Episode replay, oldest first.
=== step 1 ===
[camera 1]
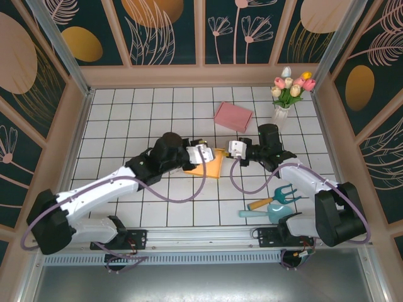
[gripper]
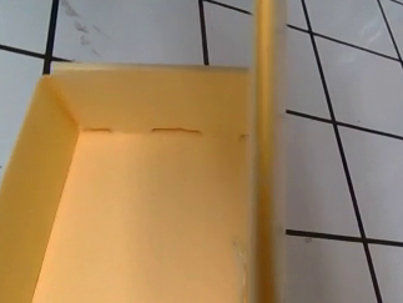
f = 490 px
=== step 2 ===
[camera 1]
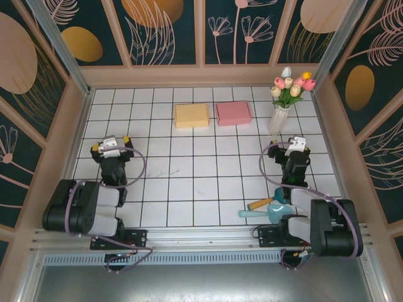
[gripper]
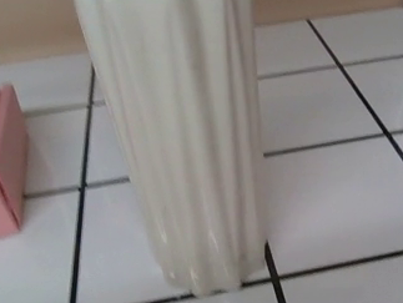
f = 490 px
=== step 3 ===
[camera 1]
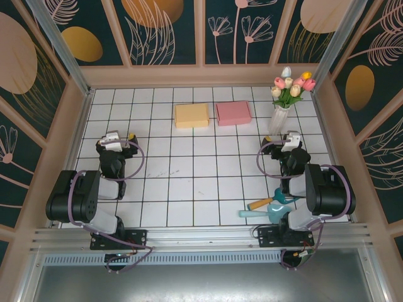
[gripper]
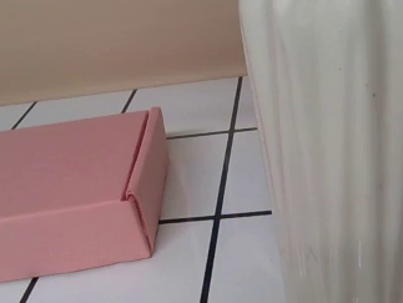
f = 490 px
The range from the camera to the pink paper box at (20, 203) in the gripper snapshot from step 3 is 27 centimeters.
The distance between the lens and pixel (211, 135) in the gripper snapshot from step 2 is 18 centimeters.
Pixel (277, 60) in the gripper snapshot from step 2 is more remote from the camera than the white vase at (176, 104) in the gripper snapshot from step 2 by 25 centimeters.
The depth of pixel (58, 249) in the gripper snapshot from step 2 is 28 centimeters.
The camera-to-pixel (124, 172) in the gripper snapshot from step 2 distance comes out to 32 centimeters.
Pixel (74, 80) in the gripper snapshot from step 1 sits 24 centimeters from the camera.
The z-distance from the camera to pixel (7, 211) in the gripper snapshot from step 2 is 28 centimeters.
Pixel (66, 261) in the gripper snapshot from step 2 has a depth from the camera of 27 centimeters.
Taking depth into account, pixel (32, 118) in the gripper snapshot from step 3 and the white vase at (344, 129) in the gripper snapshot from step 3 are 39 centimeters apart.
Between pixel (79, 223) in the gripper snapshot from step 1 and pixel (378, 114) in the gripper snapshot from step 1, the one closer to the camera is pixel (79, 223) in the gripper snapshot from step 1.
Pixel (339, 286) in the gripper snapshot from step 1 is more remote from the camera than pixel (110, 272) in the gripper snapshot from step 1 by 6 centimeters.
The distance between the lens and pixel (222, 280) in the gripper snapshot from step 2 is 23 centimeters.
